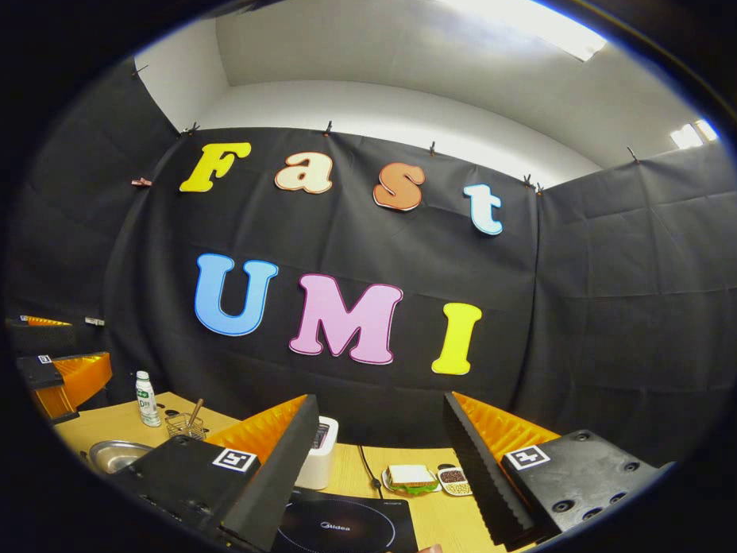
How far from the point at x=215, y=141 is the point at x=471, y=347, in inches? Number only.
62.3
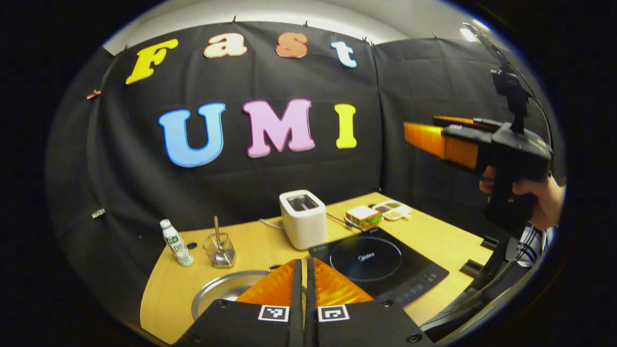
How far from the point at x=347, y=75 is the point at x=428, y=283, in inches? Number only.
49.1
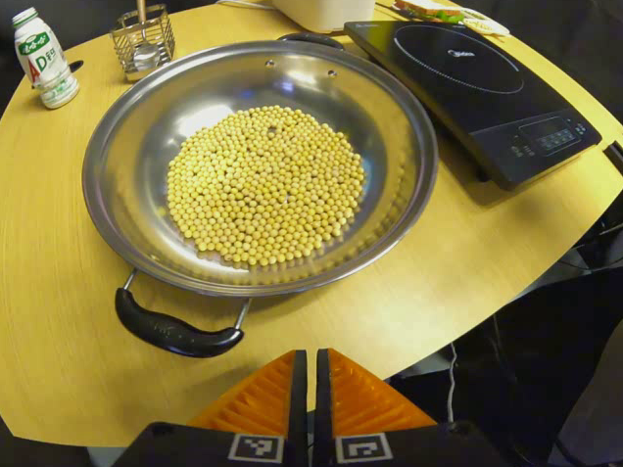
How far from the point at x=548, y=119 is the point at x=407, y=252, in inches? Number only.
11.2
